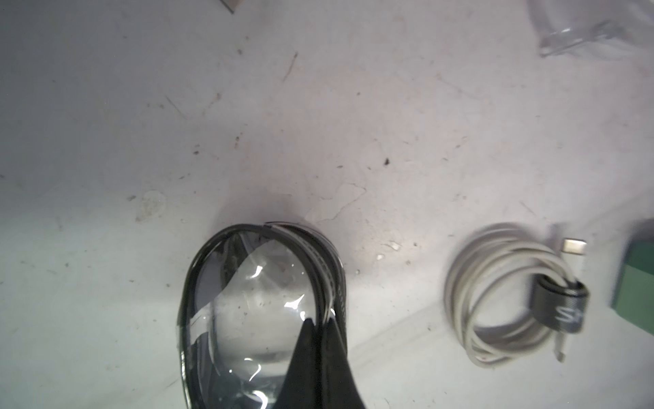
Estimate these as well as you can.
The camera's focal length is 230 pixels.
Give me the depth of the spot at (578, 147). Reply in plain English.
The depth at the spot at (578, 147) is 0.121m.
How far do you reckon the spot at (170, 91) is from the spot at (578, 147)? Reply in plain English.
Going straight from the spot at (170, 91) to the spot at (578, 147) covers 0.205m.
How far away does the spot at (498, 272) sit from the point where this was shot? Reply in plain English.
The distance from the camera to the spot at (498, 272) is 0.132m.
